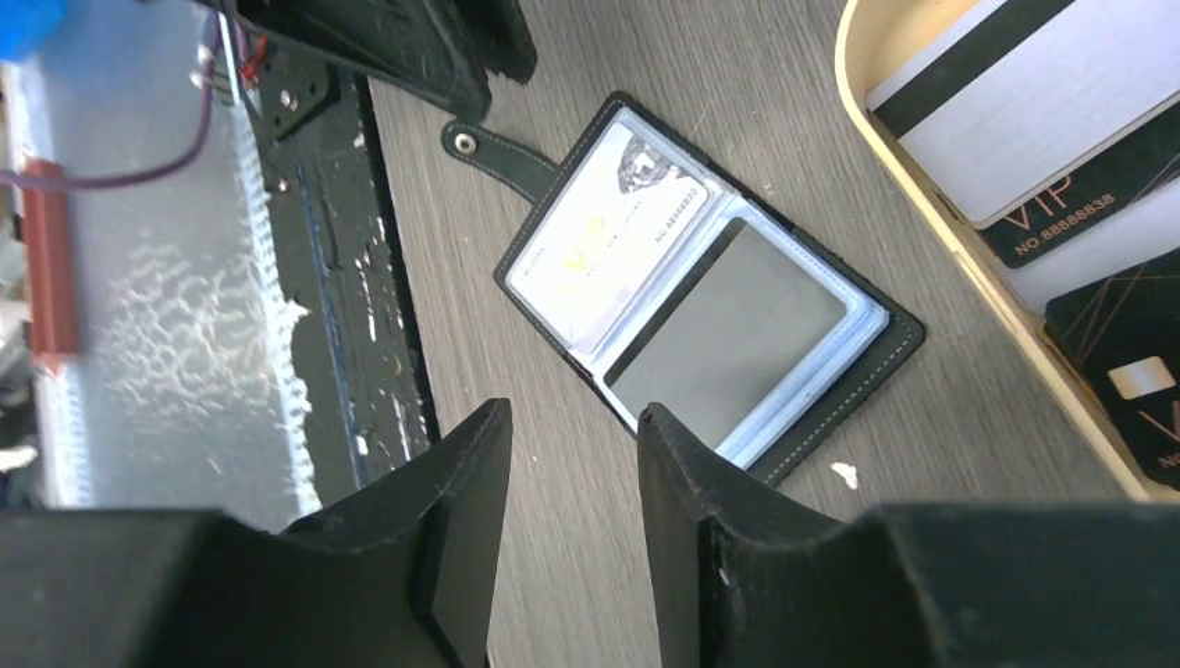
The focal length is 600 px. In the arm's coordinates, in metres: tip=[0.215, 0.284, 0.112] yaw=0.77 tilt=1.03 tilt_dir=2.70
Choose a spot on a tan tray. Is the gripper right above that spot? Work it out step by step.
Tan tray: pixel (887, 45)
Spot straight below the gripper: (697, 401)
Error right in the image ≈ 0.070 m
Error up in the image ≈ 0.112 m
Image right, in the arm's axes = (cos(yaw), sin(yaw)) = (cos(0.77), sin(0.77)) = (0.718, 0.696)
Image up, in the arm's axes = (-sin(yaw), cos(yaw)) = (-0.696, 0.718)
Move = error right * image right + error up * image up = 0.070 * (0.718, 0.696) + 0.112 * (-0.696, 0.718) = (-0.028, 0.129) m
Target = tip + move = (0.215, 0.284) + (-0.028, 0.129) = (0.187, 0.413) m
Length of the move = sqrt((-0.028)^2 + 0.129^2) = 0.132 m
Lined up (within 0.02 m)? 0.132 >= 0.02, so no
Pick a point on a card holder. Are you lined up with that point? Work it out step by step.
Card holder: pixel (702, 235)
Spot straight below the gripper: (697, 401)
Error right in the image ≈ 0.004 m
Error up in the image ≈ 0.063 m
Image right, in the arm's axes = (cos(yaw), sin(yaw)) = (cos(0.77), sin(0.77)) = (0.718, 0.696)
Image up, in the arm's axes = (-sin(yaw), cos(yaw)) = (-0.696, 0.718)
Move = error right * image right + error up * image up = 0.004 * (0.718, 0.696) + 0.063 * (-0.696, 0.718) = (-0.041, 0.048) m
Target = tip + move = (0.215, 0.284) + (-0.041, 0.048) = (0.174, 0.332) m
Length of the move = sqrt((-0.041)^2 + 0.048^2) = 0.063 m
Lined up (within 0.02 m)? 0.063 >= 0.02, so no
